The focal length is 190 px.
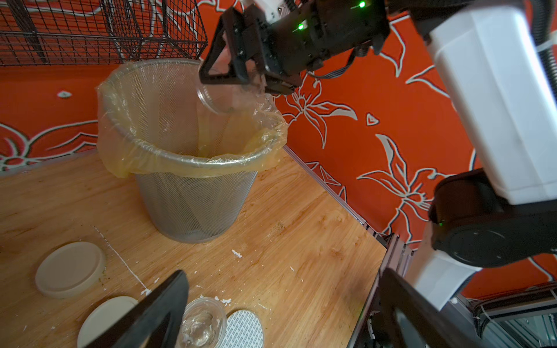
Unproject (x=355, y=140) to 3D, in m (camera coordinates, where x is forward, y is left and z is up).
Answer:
(0.664, -0.251, 0.088)

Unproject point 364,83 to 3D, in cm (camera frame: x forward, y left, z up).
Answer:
(58.4, -24.6, 23.7)

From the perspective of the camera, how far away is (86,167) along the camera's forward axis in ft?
1.521

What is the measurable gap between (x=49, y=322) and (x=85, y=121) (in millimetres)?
380

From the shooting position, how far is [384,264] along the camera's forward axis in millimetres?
590

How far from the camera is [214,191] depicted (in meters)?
0.313

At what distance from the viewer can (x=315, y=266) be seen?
0.509 m

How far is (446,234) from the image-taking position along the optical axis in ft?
0.767

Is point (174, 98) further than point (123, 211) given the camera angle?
No

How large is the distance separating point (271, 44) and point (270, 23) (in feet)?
0.087

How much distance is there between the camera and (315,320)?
1.411 ft

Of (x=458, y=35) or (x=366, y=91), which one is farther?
(x=366, y=91)

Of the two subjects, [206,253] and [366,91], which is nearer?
[206,253]

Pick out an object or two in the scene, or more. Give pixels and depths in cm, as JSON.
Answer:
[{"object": "counter", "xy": [301, 241], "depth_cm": 54.2}, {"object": "bin", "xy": [192, 161], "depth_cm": 23.9}, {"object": "liner", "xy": [126, 151], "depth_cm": 23.2}]

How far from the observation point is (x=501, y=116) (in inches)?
6.67

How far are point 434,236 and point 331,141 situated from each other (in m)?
0.498

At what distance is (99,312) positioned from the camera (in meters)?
0.313

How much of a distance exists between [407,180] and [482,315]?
0.418 meters
